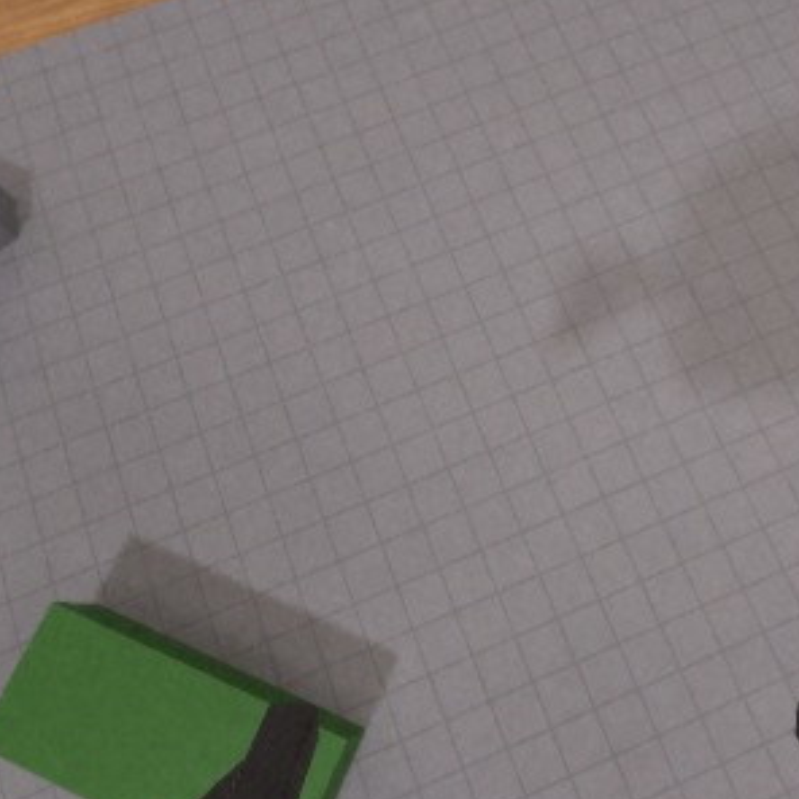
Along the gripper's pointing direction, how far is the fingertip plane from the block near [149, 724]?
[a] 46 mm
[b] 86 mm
[b]
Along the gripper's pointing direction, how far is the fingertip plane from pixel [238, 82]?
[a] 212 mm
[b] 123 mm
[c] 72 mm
[a]
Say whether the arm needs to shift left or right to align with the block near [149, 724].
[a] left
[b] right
[a]
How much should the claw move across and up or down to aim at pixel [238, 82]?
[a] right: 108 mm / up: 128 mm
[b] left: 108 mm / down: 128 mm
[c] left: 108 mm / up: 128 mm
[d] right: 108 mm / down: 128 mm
[c]
